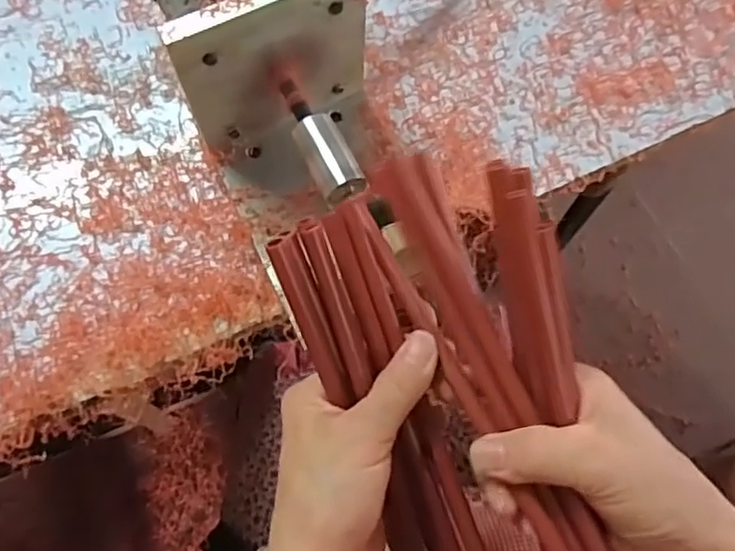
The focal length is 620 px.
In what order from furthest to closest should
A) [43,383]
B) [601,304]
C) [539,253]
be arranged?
[601,304], [43,383], [539,253]

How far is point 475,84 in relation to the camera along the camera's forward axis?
0.43 meters

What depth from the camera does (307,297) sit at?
27.4 centimetres

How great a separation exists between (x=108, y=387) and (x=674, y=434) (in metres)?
1.04

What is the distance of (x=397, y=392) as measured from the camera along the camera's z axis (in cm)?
28.8

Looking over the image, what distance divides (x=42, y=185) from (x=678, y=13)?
0.47 metres

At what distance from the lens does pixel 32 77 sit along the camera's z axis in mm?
429

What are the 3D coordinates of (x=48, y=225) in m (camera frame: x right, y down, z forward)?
(-0.209, -0.033, 0.393)

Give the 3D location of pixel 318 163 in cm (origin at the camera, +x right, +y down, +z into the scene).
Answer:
(-2.7, -6.2, 33.6)

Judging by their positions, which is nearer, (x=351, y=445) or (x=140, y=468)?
(x=351, y=445)

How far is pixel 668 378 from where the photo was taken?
3.804 ft

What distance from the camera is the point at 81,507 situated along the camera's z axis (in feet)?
3.38

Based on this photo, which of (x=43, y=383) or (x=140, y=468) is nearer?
(x=43, y=383)

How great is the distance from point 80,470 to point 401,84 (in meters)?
0.91

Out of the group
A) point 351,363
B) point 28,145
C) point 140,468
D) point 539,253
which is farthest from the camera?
point 140,468

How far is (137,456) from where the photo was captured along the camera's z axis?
105.8cm

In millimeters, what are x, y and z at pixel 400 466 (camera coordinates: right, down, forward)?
(16, 95, 317)

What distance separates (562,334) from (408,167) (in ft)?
0.34

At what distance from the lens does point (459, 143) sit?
16.42 inches

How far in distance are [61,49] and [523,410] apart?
40.2cm

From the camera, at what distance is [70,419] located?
1.191 feet

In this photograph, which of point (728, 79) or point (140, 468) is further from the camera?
point (140, 468)

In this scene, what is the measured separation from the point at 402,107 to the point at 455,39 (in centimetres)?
6.9
